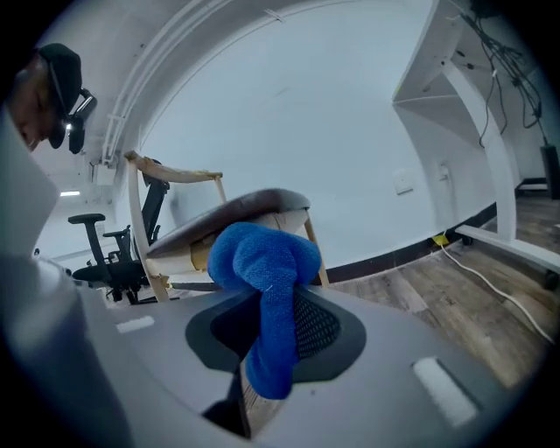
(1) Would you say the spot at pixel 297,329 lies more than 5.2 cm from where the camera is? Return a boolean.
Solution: True
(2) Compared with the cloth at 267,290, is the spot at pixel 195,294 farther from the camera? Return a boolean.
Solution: True
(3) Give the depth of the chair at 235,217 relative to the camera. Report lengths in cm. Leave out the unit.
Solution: 10.5
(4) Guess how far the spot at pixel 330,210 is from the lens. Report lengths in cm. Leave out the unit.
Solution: 59.1
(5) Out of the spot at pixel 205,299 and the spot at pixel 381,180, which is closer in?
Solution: spot at pixel 205,299
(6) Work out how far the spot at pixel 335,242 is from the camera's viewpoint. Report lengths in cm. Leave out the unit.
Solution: 59.8
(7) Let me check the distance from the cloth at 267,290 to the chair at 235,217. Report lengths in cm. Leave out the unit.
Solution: 6.1
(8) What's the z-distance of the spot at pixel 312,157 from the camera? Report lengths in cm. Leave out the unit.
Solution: 58.9
